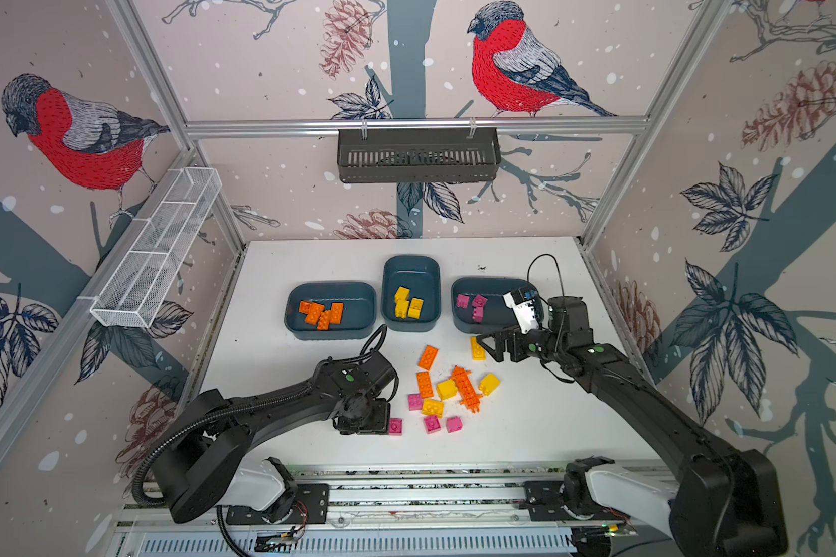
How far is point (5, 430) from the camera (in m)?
0.496
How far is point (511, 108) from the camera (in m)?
0.966
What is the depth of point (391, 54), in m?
0.872
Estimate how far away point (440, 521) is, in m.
0.730
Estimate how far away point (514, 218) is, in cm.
124.7
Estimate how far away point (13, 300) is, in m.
0.552
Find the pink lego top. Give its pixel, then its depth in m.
(479, 301), 1.065 m
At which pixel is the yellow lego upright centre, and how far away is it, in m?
(416, 305), 1.054 m
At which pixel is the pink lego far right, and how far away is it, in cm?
(454, 423), 84.0 cm
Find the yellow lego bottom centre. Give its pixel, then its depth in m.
(430, 407), 0.872 m
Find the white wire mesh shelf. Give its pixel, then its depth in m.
(155, 242), 0.812 m
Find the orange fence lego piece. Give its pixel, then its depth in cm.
(470, 397), 88.1 cm
